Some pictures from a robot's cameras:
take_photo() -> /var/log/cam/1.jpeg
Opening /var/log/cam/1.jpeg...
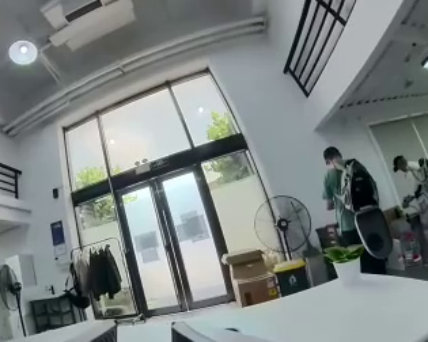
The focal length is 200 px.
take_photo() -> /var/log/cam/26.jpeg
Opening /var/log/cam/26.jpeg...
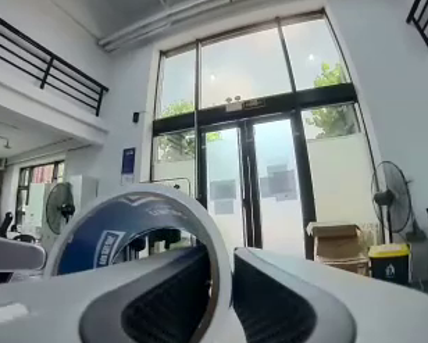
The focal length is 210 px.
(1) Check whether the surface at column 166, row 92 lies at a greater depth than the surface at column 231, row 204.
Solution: yes
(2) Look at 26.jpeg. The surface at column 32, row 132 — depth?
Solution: 11.9 ft
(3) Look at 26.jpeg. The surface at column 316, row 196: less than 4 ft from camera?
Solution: no
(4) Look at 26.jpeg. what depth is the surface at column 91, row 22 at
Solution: 11.5 ft
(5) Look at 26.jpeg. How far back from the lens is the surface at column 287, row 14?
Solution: 10.1 ft
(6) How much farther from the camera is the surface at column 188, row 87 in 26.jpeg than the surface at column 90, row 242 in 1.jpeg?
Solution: 1.9 ft
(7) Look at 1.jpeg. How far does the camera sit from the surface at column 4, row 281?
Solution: 6.6 ft
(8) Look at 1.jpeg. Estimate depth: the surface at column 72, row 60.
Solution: 12.0 ft
